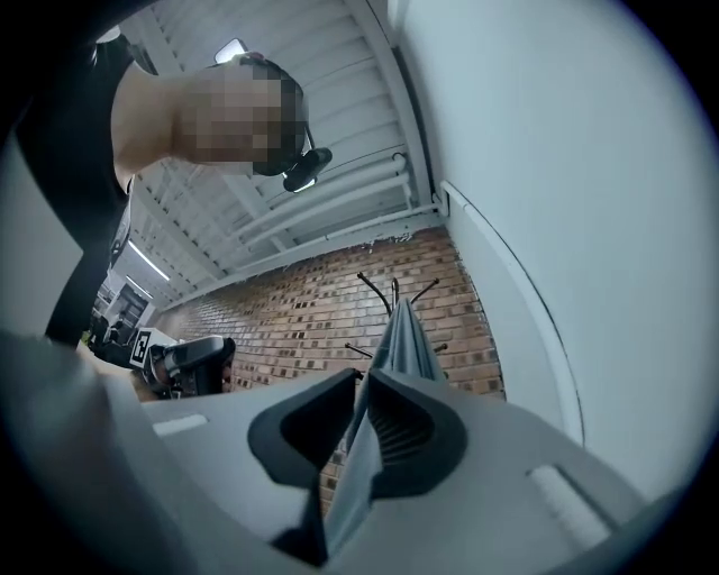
i need the depth for the point at x=451, y=309
Answer in inches. A rough figure will do.

32 inches

What is the distance between the camera and the point at x=439, y=322 (inches)? A rough figure will do.

31 inches

Tell me the distance from the camera to the point at x=251, y=285. Answer in inches. A rough figure will do.

72 inches

How far is the point at x=440, y=155 from me, looking through this camera (inches)? A rough figure will do.

32 inches

When you look at this photo, can you tell me which of the two, the point at x=461, y=249 or the point at x=458, y=315, is positioned farther away from the camera that took it?

The point at x=461, y=249

What's the length of the vector from the point at x=458, y=315 to the point at x=440, y=202 (inches)? A rough figure will do.

35 inches

Depth reading at the point at x=440, y=202 (inches)? A rough figure will do.

45 inches

